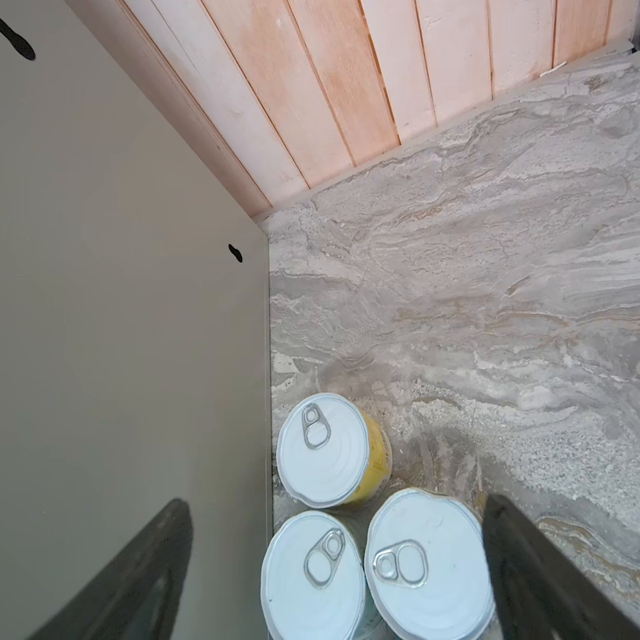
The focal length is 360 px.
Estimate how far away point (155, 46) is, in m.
0.372
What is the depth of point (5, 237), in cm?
17.7
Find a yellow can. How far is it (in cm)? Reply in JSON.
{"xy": [333, 454], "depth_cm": 25.7}
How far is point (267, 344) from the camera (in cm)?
39.4
